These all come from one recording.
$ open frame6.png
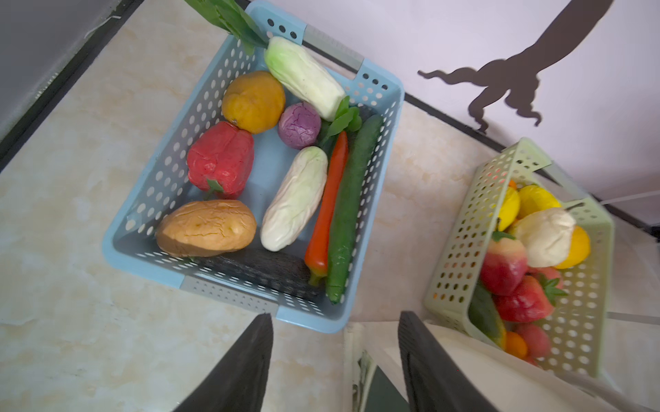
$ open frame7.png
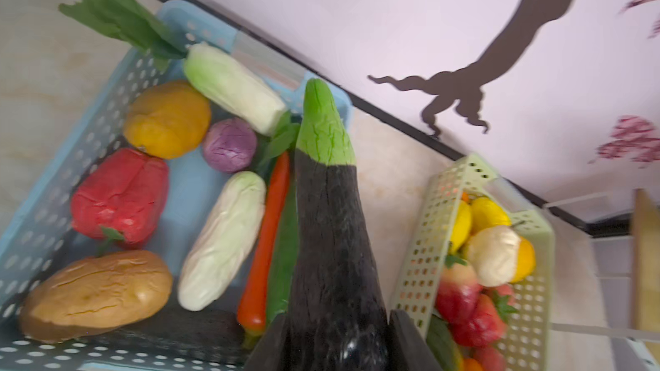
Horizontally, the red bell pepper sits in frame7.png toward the left.
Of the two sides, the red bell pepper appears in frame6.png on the left.
